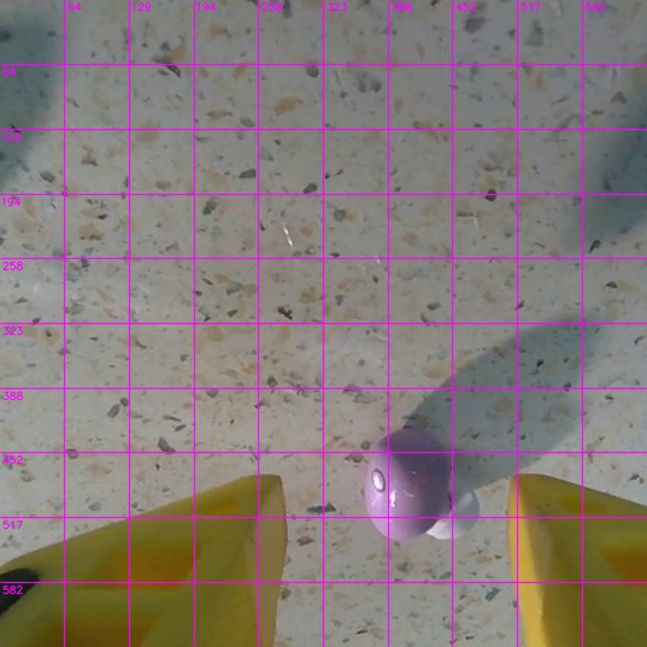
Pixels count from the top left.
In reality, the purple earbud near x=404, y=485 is 1.8 cm wide.
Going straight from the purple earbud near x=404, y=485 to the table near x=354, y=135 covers 5.9 cm.
